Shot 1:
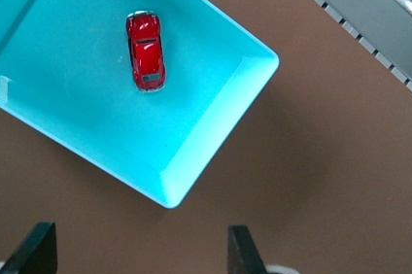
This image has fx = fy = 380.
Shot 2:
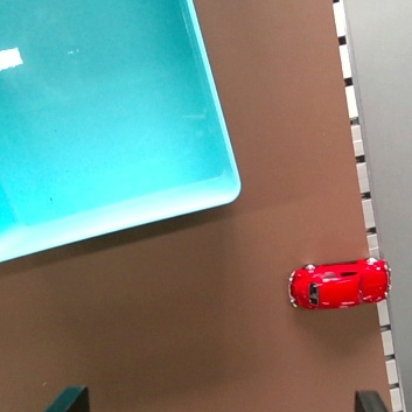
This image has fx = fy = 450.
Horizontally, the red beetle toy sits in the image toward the right.
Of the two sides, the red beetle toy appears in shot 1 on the left.
